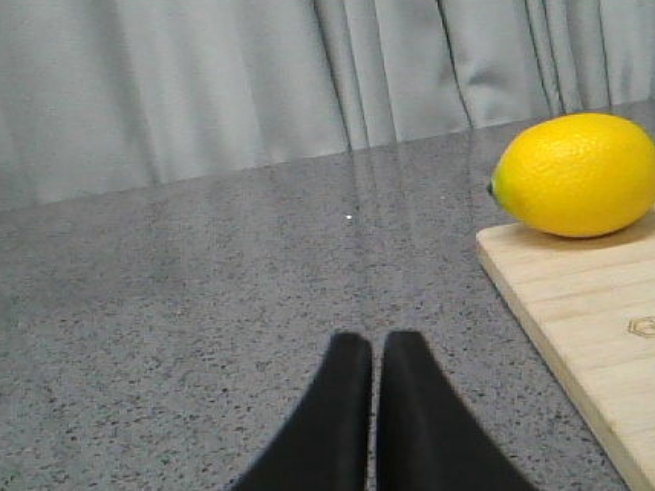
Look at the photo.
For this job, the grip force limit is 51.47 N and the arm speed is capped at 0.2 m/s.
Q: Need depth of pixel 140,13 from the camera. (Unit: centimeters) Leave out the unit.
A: 71.2
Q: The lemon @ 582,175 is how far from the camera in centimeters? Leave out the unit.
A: 36.4
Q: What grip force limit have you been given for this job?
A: The grip force limit is 51.47 N.
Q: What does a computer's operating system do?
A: It manages the computer's hardware and lets other programs run on it.
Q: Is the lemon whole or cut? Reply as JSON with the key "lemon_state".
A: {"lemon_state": "whole"}
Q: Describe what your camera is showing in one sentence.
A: A yellow lemon and a light wooden board are at the right of a dark speckled surface, with a pale curtain behind and dark gripper fingers at the bottom.
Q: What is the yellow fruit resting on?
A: The yellow fruit is resting on the light wooden board.
